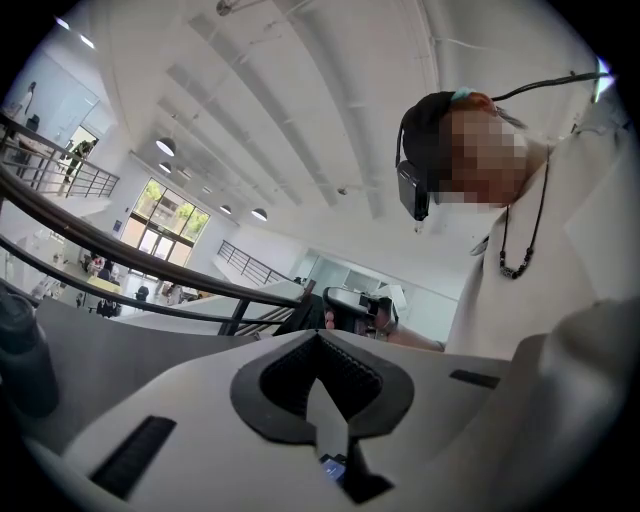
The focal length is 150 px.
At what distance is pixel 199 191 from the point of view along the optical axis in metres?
4.731

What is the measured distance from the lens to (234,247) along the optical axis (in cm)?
559.6

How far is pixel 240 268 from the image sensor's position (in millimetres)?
4925

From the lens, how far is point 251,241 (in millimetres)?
5292

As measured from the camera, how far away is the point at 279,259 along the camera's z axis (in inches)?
178.17

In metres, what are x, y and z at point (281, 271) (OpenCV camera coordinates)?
(-1.124, 0.455, 4.372)

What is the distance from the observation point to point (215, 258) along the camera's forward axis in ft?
18.946

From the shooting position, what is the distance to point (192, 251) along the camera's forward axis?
493.0cm

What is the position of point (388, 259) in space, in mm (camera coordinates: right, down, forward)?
(1587, 77, 3299)

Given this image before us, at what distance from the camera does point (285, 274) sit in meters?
4.307

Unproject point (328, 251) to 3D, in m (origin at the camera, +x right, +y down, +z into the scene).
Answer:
(0.236, -0.123, 3.967)

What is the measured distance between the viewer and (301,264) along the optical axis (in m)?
4.494
